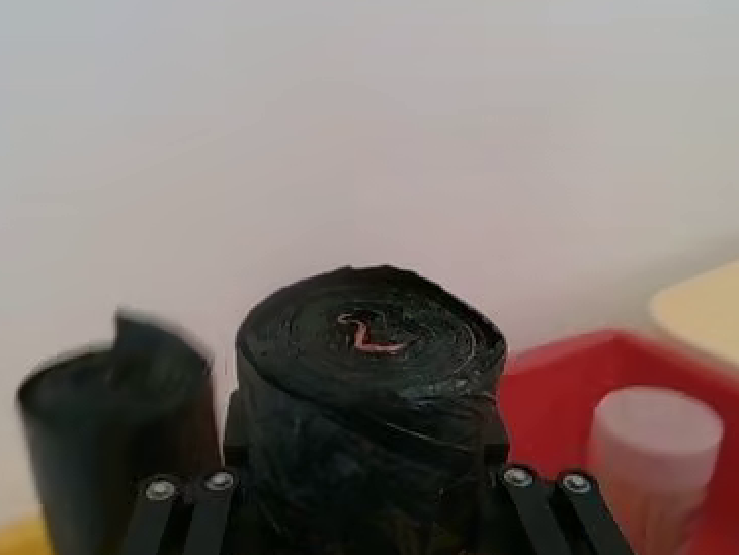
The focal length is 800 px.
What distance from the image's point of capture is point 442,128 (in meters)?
0.426

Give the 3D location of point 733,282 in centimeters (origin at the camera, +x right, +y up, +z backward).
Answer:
(23.1, -0.4, -51.2)

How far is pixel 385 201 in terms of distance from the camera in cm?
42.0

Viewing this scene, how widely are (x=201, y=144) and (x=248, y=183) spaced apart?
29 millimetres

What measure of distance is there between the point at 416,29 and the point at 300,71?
65 mm

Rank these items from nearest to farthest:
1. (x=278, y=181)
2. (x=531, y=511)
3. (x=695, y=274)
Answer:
(x=531, y=511), (x=278, y=181), (x=695, y=274)

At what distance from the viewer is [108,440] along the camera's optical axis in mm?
180

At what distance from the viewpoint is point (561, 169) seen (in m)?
0.484

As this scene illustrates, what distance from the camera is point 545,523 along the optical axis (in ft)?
0.465

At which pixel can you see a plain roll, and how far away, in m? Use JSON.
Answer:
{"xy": [112, 444], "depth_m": 0.180}

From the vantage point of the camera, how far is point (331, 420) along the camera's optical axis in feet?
0.409

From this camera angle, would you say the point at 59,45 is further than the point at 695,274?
No

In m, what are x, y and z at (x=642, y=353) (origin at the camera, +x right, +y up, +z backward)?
(0.143, -0.040, -0.418)

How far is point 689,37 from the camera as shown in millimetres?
510

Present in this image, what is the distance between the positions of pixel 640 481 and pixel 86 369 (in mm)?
221

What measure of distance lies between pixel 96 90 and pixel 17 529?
175 mm

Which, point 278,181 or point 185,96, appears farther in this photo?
point 278,181

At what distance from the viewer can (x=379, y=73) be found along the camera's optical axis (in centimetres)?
39.7
